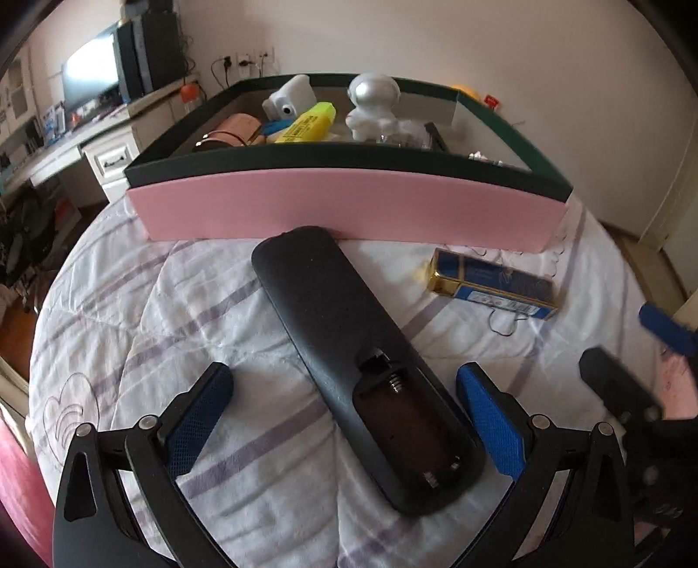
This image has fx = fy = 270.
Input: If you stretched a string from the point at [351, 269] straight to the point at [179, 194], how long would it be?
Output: 10.1 centimeters
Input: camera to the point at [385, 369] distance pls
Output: 9.1 centimeters
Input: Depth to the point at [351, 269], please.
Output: 12.1 centimeters
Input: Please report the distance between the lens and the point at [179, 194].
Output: 12.0 centimeters
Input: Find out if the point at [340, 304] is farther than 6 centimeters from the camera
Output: Yes
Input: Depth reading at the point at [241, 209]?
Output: 13.0 centimeters
